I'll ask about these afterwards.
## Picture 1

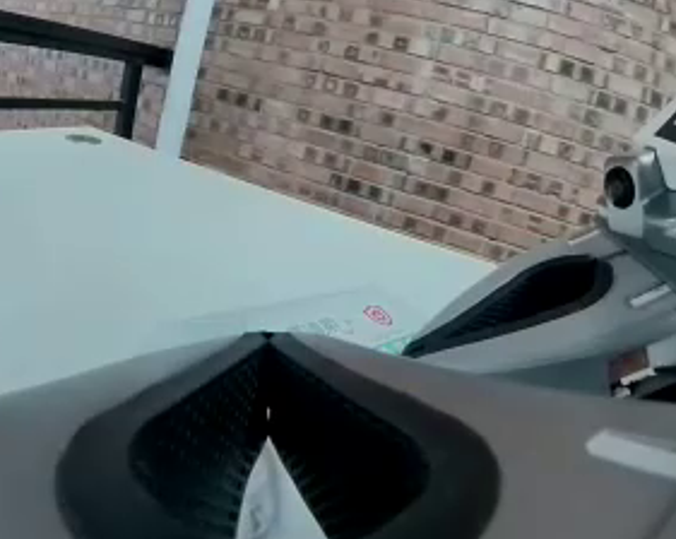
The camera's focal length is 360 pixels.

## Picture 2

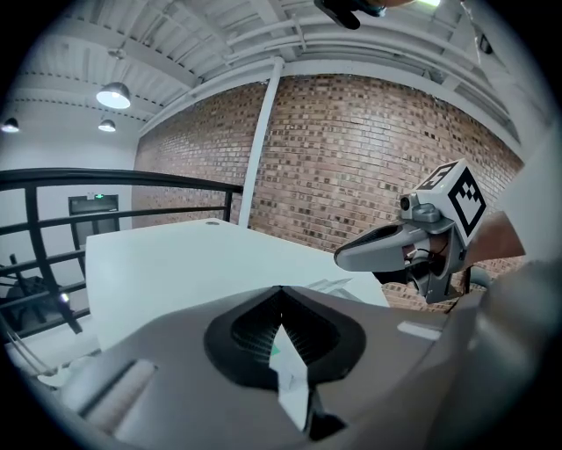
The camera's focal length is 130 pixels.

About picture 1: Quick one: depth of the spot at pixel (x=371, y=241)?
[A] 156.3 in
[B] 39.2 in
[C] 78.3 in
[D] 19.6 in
D
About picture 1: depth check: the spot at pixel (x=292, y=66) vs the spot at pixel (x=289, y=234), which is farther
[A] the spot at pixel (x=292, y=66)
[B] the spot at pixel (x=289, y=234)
A
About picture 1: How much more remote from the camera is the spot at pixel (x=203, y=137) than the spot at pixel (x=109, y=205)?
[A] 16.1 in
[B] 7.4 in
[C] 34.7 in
C
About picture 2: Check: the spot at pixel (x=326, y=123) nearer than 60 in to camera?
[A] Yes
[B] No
A
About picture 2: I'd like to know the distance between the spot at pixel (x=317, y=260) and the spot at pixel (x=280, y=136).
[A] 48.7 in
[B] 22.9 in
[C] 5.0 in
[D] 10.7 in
A
